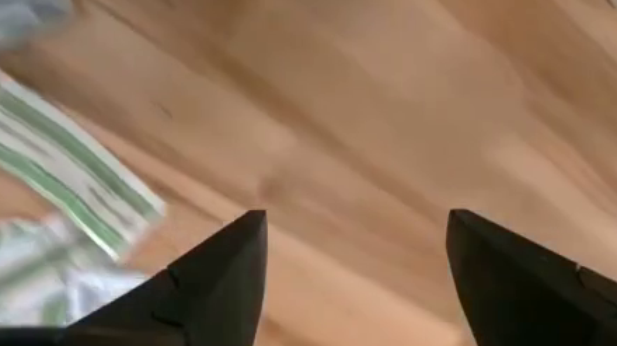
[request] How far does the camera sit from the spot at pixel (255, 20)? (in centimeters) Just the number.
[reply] 20.1
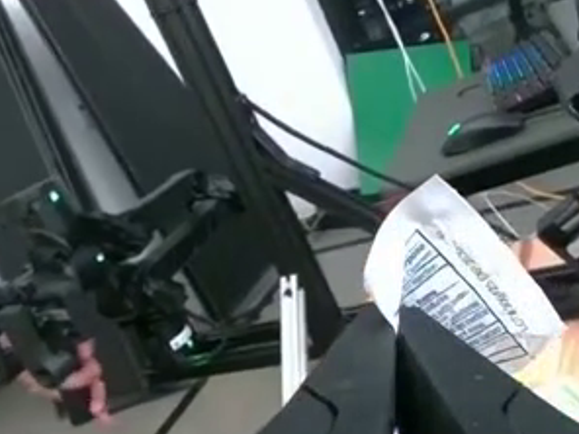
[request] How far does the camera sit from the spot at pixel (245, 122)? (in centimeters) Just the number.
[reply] 62.0
